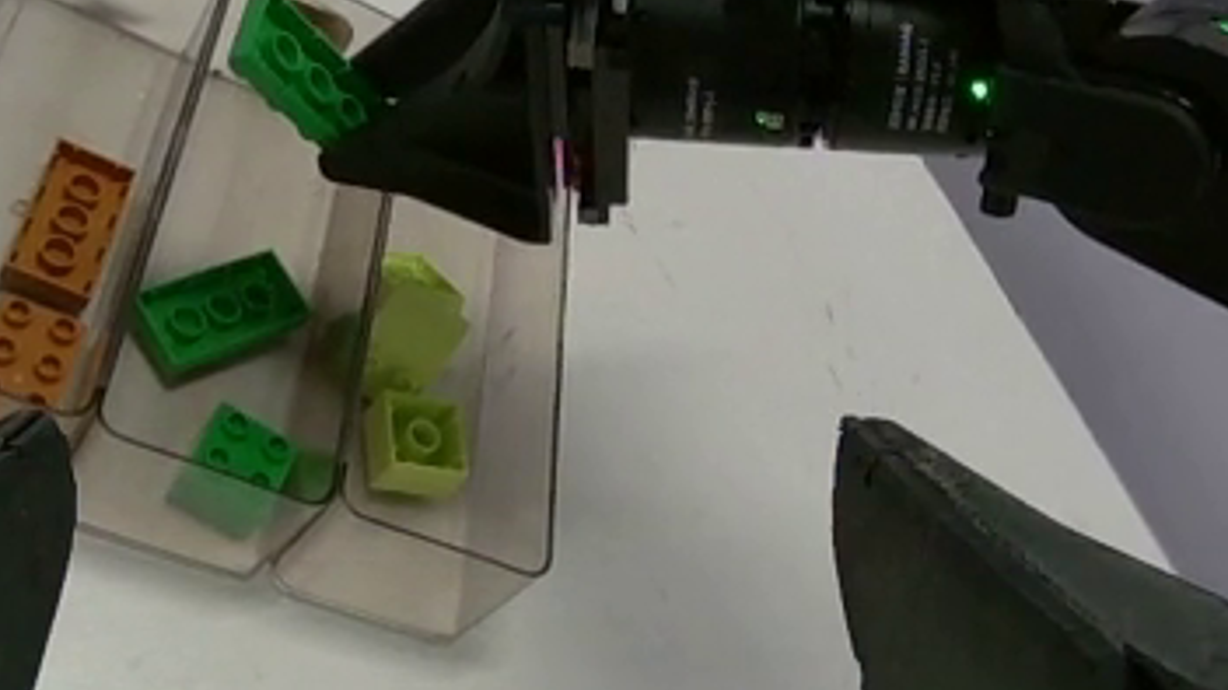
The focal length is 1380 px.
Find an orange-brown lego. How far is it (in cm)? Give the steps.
Position in the image: (57, 253)
Edges: (30, 212), (110, 247)
Apparent size = √((110 − 30)² + (247 − 212)²) = 87 px
True size ≈ 3.1 cm
Distance = focal length × true size / apparent size = 1380 × 3.1 / 87 = 49.2 cm
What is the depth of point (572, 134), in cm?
39.6
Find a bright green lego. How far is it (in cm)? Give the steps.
Position in the image: (278, 54)
Edges: (242, 15), (356, 129)
Apparent size = √((356 − 242)² + (129 − 15)²) = 161 px
True size ≈ 5.0 cm
Distance = focal length × true size / apparent size = 1380 × 5.0 / 161 = 42.9 cm
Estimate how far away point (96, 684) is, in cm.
42.1
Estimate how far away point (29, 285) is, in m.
0.475
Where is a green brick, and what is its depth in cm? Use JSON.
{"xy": [208, 316], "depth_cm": 50.0}
